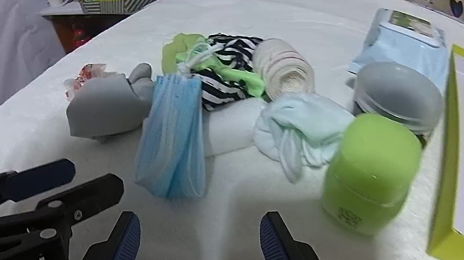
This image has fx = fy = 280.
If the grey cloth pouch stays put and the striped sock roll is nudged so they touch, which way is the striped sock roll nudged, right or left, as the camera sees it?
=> left
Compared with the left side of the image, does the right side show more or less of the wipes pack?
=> more
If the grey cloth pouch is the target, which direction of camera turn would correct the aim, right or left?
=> left
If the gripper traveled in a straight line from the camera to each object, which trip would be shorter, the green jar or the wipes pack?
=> the green jar
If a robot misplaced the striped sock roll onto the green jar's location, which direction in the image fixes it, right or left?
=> left
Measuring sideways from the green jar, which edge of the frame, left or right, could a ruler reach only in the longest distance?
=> left
